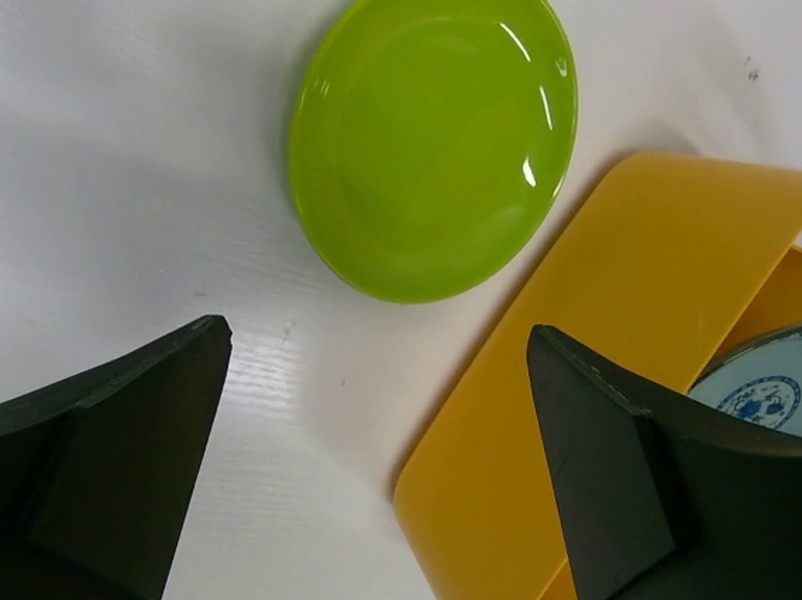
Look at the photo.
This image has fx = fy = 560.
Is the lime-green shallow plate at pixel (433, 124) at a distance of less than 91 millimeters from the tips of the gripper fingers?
no

